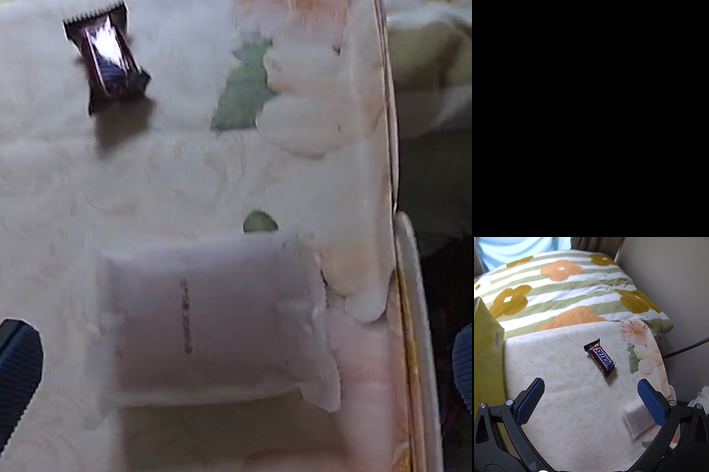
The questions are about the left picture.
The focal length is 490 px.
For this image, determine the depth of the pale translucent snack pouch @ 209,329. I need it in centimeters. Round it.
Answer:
17 cm
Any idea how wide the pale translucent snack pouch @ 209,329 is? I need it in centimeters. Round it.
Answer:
6 cm
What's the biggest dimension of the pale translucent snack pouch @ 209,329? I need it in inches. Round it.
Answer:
4 in
